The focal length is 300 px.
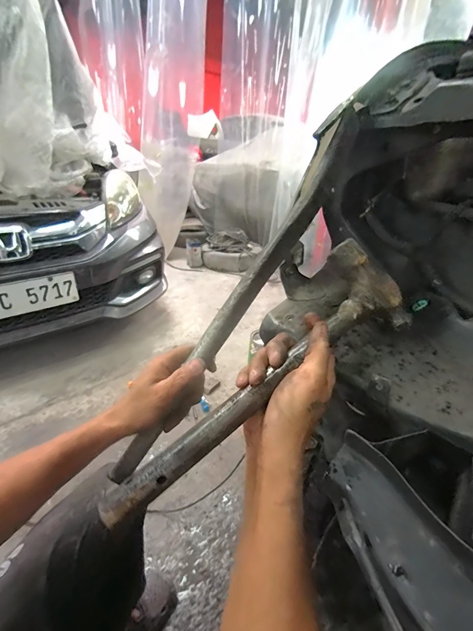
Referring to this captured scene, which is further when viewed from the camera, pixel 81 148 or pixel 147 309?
pixel 147 309

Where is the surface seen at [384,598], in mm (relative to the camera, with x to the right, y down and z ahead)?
(89, 171, 180)

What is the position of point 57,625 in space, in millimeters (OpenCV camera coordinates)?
(-230, 399, 383)

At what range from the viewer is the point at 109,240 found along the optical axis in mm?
1402

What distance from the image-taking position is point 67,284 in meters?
1.275

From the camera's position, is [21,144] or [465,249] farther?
[21,144]

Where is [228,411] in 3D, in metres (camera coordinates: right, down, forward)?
(-0.007, 0.085, 0.265)

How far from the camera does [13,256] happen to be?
1155 millimetres

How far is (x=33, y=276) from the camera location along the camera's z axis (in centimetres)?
119.9

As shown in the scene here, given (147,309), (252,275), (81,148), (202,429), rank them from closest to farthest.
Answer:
(202,429), (252,275), (81,148), (147,309)

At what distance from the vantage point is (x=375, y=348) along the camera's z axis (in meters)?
0.354

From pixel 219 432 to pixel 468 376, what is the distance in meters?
0.264

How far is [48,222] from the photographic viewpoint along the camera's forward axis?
4.125ft

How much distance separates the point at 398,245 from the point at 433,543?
0.362m

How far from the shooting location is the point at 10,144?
1237mm

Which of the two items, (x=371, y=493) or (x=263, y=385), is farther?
(x=263, y=385)

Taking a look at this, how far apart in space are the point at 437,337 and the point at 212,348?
27.2 cm

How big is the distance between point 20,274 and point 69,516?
1054 millimetres

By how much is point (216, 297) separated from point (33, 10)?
5.394 feet

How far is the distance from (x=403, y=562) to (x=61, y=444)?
35.1 centimetres

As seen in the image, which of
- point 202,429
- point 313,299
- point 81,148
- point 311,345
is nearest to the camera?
point 202,429

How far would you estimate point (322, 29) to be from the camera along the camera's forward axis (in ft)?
6.118

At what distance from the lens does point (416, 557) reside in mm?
177
